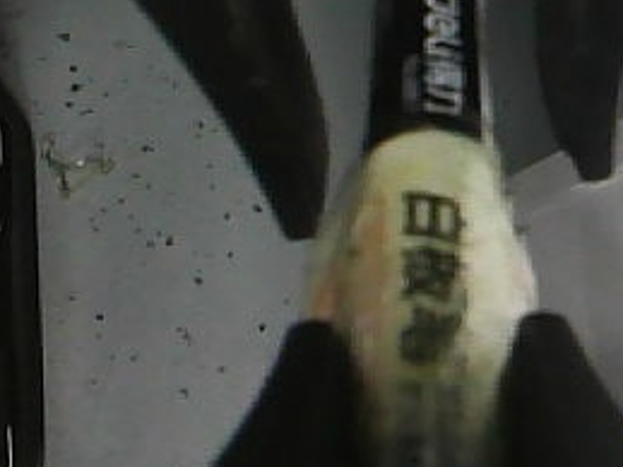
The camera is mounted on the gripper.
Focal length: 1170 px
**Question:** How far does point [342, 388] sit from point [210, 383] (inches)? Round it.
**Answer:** 39 in

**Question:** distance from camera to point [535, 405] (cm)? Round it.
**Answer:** 10 cm

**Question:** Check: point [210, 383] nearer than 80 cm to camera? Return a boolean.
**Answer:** false

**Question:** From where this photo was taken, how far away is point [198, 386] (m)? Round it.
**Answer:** 1.08 m

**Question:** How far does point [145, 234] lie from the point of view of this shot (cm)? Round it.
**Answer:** 109 cm

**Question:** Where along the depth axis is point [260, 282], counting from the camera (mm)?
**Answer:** 1102 mm

